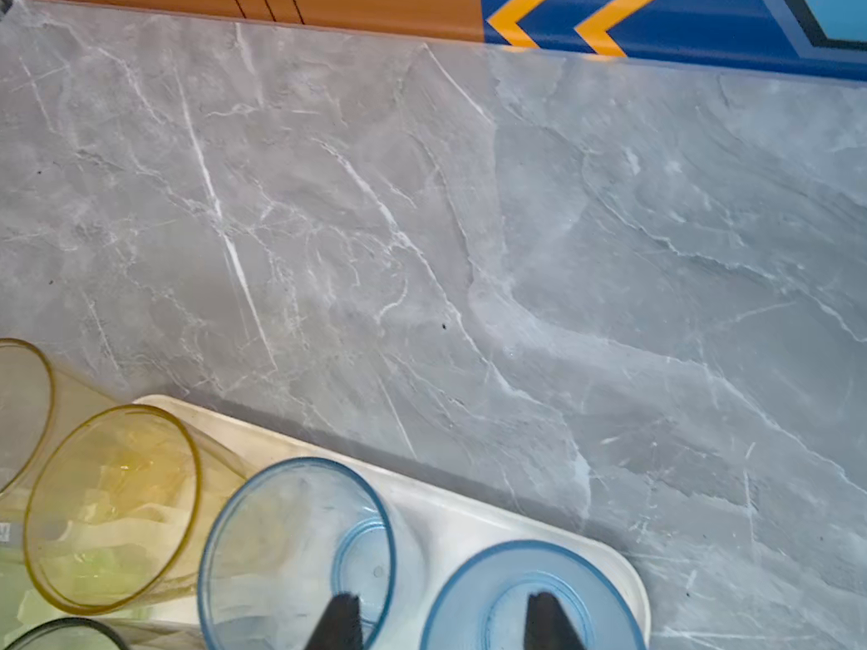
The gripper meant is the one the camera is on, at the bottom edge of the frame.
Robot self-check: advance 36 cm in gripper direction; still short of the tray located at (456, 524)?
no
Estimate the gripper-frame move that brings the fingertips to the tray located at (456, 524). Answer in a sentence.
Go 0.6 cm to the right, 19.1 cm down and 19.7 cm forward.
